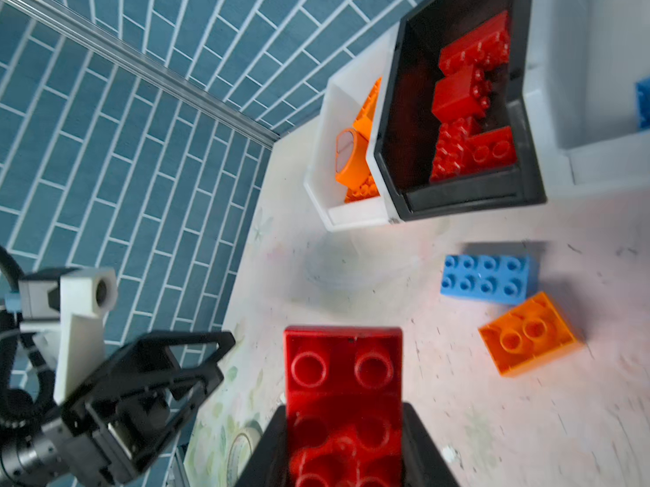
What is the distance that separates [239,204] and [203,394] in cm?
59.5

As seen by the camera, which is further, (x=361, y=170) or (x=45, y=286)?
(x=361, y=170)

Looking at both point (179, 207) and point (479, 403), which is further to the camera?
point (179, 207)

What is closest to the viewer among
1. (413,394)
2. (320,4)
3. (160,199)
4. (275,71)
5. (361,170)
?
(413,394)

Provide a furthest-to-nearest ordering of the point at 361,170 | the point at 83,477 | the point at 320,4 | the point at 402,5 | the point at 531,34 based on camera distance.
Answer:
the point at 320,4 → the point at 402,5 → the point at 361,170 → the point at 83,477 → the point at 531,34

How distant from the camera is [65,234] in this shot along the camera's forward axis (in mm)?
575

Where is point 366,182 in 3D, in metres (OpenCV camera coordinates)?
(0.052, -0.068, 0.359)

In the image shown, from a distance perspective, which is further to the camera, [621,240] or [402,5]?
[402,5]

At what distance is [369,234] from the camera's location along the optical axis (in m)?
0.365

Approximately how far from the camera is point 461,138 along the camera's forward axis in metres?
0.258

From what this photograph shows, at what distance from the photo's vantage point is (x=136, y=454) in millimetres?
196

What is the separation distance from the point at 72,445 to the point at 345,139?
337mm

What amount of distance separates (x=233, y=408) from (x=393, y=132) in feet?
1.616

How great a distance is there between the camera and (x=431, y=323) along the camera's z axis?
0.261 metres

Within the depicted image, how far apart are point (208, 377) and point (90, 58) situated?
68.4cm

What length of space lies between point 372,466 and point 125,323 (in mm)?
702

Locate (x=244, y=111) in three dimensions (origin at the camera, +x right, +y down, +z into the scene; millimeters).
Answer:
(-187, -289, 710)

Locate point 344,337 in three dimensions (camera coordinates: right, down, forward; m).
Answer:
(0.005, 0.022, 0.075)

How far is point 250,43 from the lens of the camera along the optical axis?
1.638 ft

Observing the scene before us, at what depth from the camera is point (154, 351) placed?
8.13 inches

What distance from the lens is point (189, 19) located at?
1.614 ft

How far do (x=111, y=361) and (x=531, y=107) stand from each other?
0.301m

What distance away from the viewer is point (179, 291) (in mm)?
681
